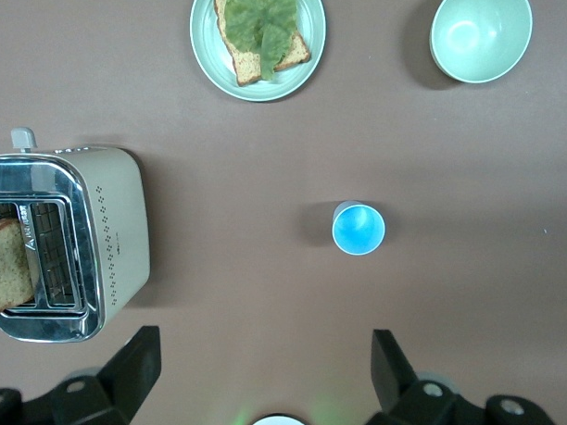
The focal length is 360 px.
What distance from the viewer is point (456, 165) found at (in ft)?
1.906

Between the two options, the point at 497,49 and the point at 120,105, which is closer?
the point at 497,49

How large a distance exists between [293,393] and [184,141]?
1.686 feet

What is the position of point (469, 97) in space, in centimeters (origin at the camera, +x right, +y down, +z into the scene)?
(29.2, -18.0, 55.6)

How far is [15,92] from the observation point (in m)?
0.580

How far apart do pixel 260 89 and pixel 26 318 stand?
17.92 inches

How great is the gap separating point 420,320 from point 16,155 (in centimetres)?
66.4

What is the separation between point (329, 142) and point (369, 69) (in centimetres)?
12.5

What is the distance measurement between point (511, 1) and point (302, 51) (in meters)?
0.298

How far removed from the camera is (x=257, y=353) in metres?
0.676

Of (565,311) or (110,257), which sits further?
(565,311)

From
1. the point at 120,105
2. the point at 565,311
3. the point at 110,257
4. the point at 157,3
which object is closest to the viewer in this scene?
the point at 110,257

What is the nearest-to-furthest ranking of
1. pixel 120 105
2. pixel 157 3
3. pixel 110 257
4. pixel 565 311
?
pixel 110 257 < pixel 157 3 < pixel 120 105 < pixel 565 311

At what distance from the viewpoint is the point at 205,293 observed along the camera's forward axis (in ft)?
2.135

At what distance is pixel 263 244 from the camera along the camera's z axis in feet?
2.052

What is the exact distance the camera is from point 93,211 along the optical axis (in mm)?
448

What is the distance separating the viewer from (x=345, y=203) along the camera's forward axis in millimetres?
588

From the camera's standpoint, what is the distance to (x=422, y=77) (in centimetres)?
55.2

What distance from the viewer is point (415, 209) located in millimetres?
601

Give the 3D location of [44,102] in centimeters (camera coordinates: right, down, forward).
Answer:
(-38.7, -17.8, 58.2)

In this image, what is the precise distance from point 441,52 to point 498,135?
166 millimetres

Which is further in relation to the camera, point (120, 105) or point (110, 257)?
point (120, 105)

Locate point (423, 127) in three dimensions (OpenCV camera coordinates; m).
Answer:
(0.224, -0.136, 0.569)
